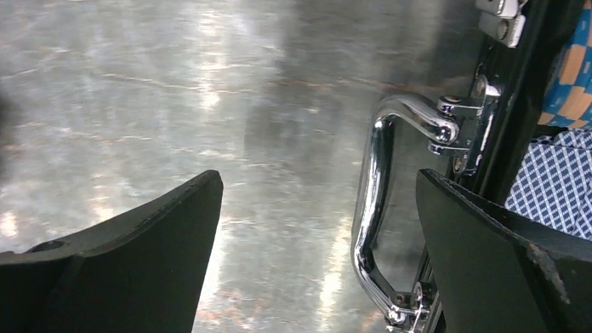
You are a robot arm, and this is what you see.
What is the distance that the fingertips are from the metal handle @ 405,307?
7.7 cm

